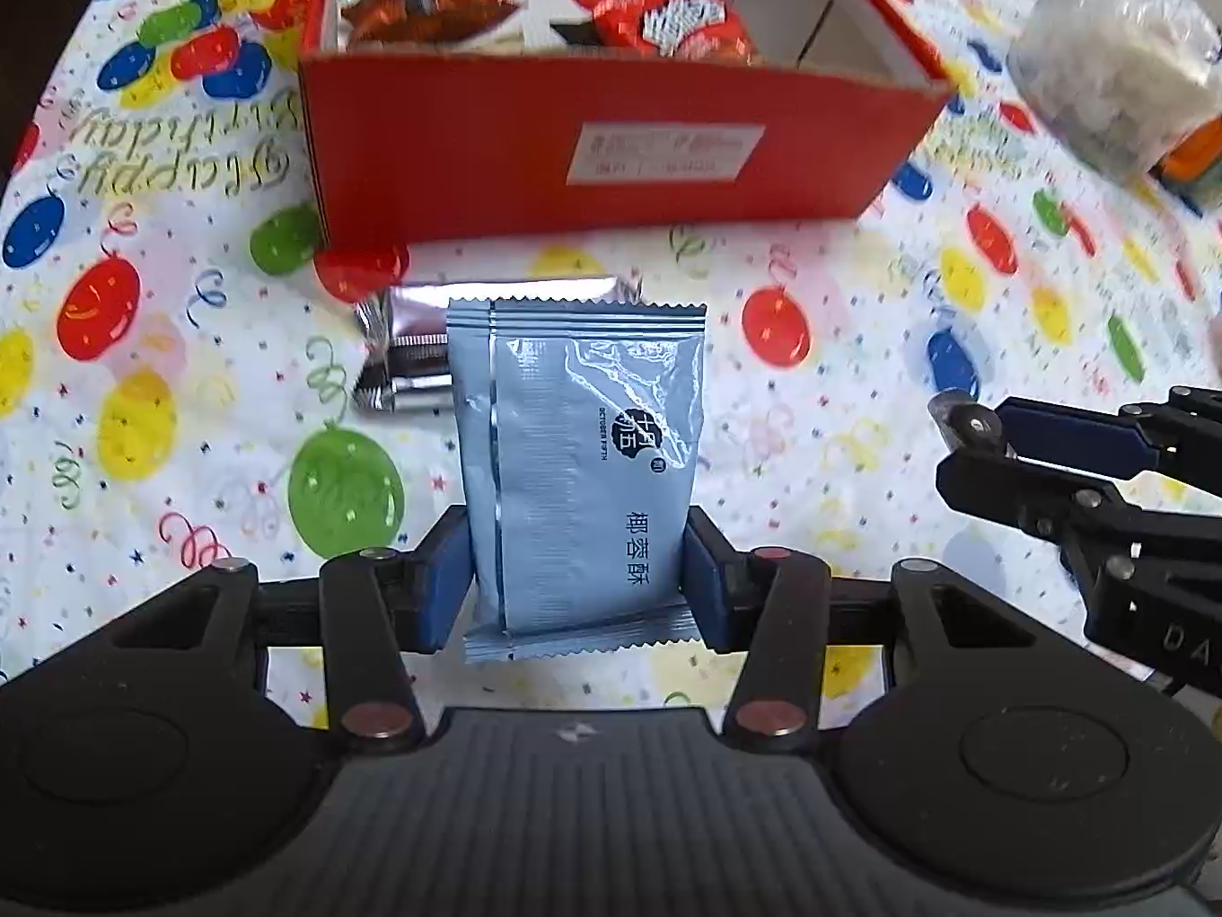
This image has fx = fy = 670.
1. Of the two objects the light blue packet and the red cardboard box @ (429, 145), which is shorter lengthwise in real life?
(A) the light blue packet
(B) the red cardboard box
(A) the light blue packet
2. is the red cardboard box @ (429, 145) closer to the camera than the light blue packet or farther? pick one please
(A) closer
(B) farther
(B) farther
3. Keeping the red cardboard box @ (429, 145) where it is, which way must the red chip bag @ (673, 15) be moved to reach it, right or left?
(A) left
(B) right
(A) left
4. quick one: in the image, would the light blue packet go down or up to get to the red cardboard box @ (429, 145)?
(A) down
(B) up
(B) up
